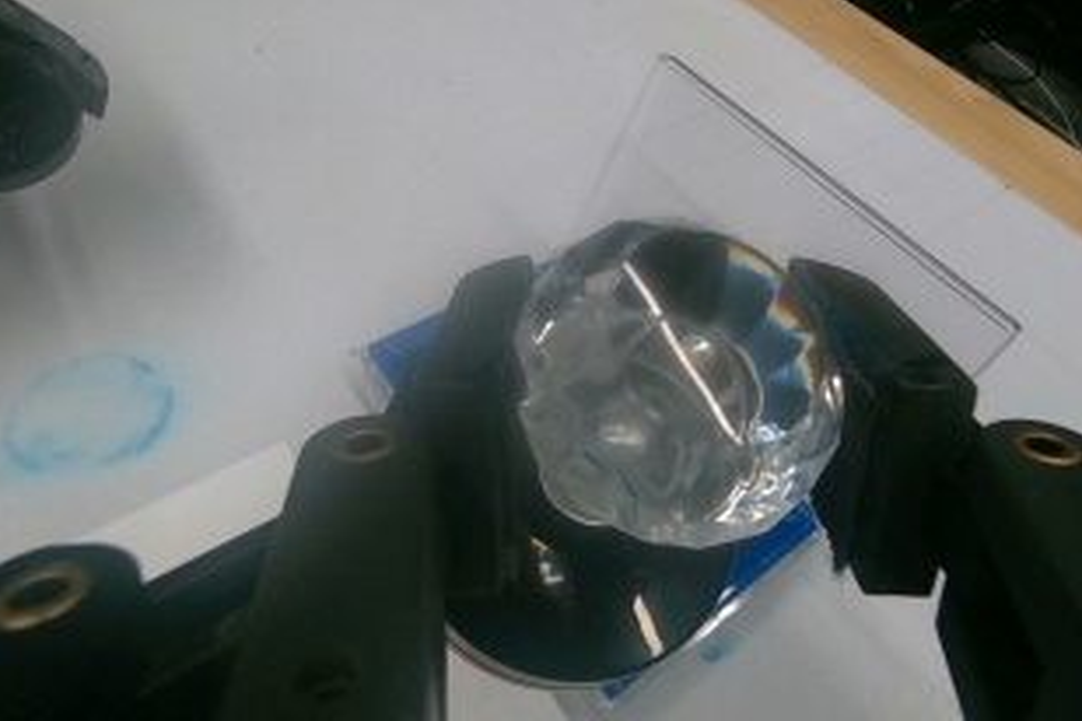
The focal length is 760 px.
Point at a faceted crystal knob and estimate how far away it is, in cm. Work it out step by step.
Location: (677, 369)
Endpoints: (679, 225), (679, 544)
Size in the image = 544 − 225 = 319 px
Real size ≈ 3.5 cm
Distance = focal length × real size / size in the image = 760 × 3.5 / 319 = 8.3 cm
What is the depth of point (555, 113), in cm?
37.2
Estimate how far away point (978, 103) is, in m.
0.452
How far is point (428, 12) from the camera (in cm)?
41.6
